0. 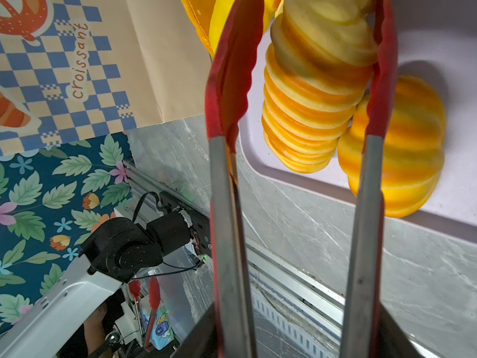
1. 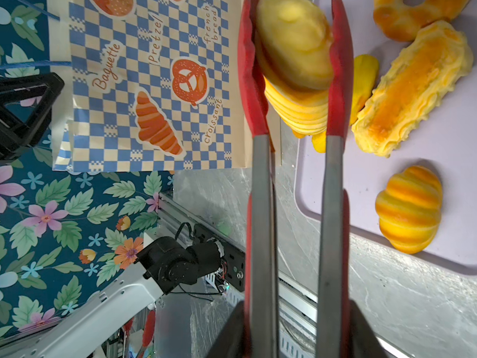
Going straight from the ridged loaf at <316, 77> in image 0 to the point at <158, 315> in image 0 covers 92.5 cm.
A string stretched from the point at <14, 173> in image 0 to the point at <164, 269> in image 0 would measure 34.9 cm.
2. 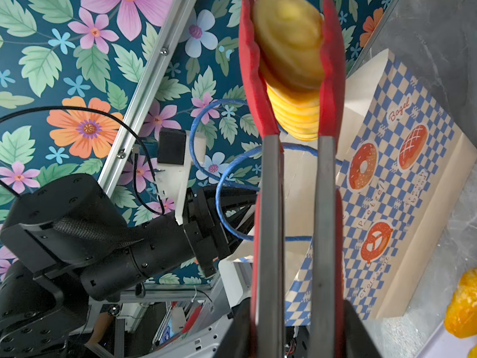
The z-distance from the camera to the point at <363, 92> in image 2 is 21.6 cm.
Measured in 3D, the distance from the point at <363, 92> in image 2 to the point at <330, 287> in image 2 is 20.4 cm.
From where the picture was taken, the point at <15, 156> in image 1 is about 32.8 cm away.
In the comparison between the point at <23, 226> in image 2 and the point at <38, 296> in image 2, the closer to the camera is the point at <23, 226> in image 2.
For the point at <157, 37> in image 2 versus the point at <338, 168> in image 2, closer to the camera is the point at <338, 168> in image 2.
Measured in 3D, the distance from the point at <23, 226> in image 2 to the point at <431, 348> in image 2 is 49.1 cm.
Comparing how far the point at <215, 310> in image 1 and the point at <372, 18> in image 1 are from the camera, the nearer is the point at <372, 18> in image 1.
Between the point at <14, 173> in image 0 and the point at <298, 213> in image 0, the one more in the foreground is the point at <298, 213> in image 0.
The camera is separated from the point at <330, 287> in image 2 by 6.4 cm.
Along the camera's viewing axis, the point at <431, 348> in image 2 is 33.0 cm out.
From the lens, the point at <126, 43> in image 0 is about 26.9 cm away.
